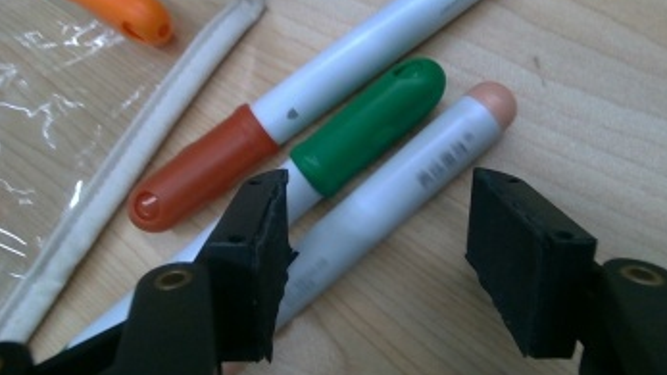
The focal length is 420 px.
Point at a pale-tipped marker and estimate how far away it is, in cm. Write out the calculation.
Position in the image: (398, 195)
Endpoints: (358, 189), (393, 230)
Size in pixels = √((393 − 358)² + (230 − 189)²) = 54 px
True size ≈ 1.4 cm
Distance from the camera = focal length × true size / size in pixels = 420 × 1.4 / 54 = 10.9 cm
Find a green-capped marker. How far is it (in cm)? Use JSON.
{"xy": [366, 129], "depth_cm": 11.2}
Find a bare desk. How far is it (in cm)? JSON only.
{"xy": [629, 85], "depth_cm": 11.5}
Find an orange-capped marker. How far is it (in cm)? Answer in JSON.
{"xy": [312, 100], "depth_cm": 11.6}
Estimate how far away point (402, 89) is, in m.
0.11
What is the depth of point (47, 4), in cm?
15.8
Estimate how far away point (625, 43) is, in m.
0.12
